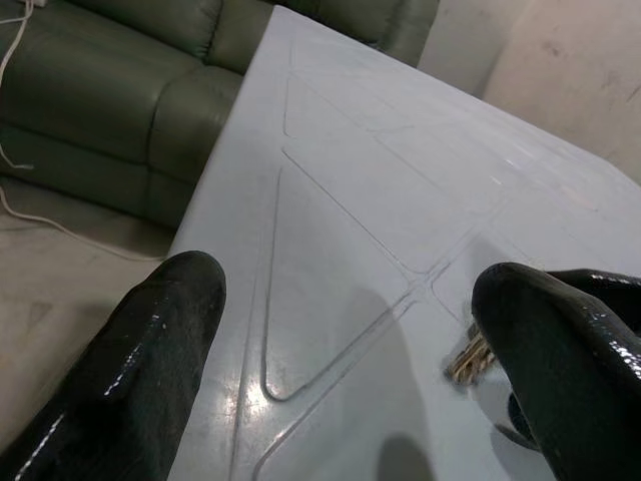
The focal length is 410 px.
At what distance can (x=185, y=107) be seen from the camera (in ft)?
2.81

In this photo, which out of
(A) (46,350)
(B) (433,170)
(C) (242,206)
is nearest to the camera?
(C) (242,206)

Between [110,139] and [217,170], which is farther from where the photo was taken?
[110,139]

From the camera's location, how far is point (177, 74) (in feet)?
3.09

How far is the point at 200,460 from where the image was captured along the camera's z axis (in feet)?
0.28

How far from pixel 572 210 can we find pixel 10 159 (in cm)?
106.5

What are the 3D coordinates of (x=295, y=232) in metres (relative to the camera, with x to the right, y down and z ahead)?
(-0.012, -0.002, 0.166)

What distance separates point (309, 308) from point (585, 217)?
0.35 m

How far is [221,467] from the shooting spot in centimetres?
8.5

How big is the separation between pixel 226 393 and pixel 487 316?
0.216 ft

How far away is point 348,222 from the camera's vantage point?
0.19 m

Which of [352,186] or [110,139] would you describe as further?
[110,139]

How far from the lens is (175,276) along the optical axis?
0.08 meters

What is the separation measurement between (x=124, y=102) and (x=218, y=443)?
89.8 cm

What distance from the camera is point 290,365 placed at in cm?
11.4

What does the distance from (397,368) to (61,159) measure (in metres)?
1.00

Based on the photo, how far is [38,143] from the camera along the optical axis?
86.8 cm

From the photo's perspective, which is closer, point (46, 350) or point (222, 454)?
point (222, 454)

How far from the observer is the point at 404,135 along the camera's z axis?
34.8cm

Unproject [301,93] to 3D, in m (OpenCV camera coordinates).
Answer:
(-0.019, -0.115, 0.322)

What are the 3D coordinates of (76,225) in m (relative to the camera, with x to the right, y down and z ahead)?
(-0.600, -0.029, 0.966)

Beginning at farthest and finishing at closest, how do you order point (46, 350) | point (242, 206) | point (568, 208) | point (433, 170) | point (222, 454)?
point (46, 350)
point (568, 208)
point (433, 170)
point (242, 206)
point (222, 454)

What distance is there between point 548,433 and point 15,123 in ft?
3.50
